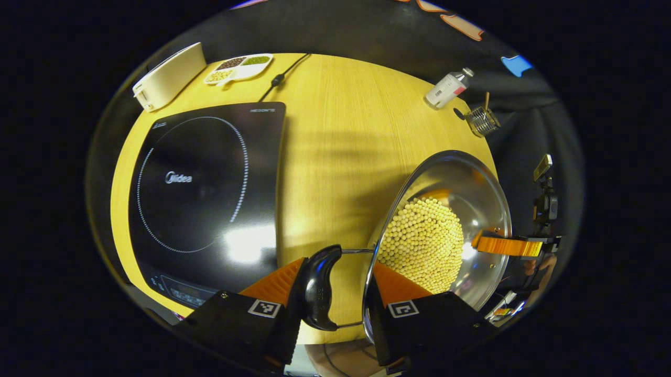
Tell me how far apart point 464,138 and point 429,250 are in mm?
317

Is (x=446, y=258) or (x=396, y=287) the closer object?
(x=396, y=287)

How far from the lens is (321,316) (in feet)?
0.27

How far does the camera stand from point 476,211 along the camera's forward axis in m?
0.19

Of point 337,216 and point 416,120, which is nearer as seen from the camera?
point 337,216

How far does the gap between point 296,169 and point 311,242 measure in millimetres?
95

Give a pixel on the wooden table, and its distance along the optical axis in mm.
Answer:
[335, 136], 206 mm

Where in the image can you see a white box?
(168,78)

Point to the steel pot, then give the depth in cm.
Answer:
(477,199), 18.2 cm

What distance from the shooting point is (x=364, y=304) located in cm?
8.7

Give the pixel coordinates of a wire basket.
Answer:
(482, 120)

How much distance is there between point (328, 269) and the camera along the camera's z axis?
0.11 meters

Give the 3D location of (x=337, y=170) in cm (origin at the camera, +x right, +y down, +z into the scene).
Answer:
(0.2, -3.0, 19.9)

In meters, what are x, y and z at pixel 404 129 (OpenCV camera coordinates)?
(0.113, -0.117, 0.240)

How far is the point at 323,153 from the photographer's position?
19.9cm

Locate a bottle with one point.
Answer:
(445, 89)

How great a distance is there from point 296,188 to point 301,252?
81 millimetres

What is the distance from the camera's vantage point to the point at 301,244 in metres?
0.17

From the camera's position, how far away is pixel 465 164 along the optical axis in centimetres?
14.7

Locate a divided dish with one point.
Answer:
(238,68)

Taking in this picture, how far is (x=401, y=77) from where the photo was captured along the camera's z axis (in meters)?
0.28

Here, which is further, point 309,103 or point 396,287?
point 309,103

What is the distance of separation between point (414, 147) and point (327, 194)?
6.56 inches
